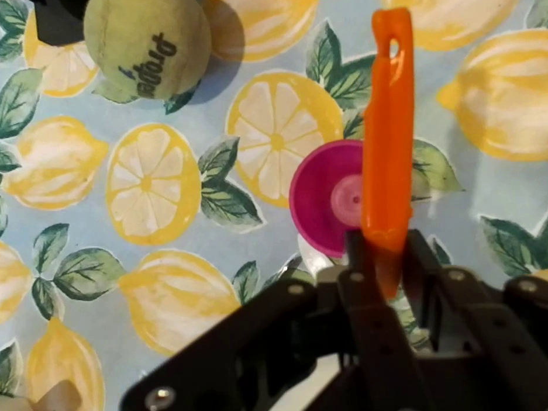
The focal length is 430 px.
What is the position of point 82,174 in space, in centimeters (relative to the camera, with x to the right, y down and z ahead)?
(-13.2, -2.1, 30.9)

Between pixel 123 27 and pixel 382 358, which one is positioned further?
pixel 123 27

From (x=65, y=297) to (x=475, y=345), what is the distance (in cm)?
29.5

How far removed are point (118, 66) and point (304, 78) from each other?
10.1 centimetres

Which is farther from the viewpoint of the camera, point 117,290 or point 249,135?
point 117,290

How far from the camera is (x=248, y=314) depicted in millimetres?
110

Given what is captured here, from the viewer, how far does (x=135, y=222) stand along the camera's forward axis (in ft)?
0.963

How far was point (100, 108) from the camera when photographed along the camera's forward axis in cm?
30.4

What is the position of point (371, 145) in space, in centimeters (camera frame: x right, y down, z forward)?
(3.4, -2.1, 14.7)

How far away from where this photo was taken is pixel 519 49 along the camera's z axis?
0.213 m

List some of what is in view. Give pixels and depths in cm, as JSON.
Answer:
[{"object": "pink cup", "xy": [313, 195], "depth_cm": 22.8}]

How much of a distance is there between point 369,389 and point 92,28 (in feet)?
0.734

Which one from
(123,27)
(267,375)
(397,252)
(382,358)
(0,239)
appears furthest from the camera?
(0,239)

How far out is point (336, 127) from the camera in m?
0.246

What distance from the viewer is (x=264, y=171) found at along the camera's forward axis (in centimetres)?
26.2

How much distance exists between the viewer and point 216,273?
0.273 metres

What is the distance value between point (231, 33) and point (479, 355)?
0.784 ft

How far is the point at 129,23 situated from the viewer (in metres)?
0.219
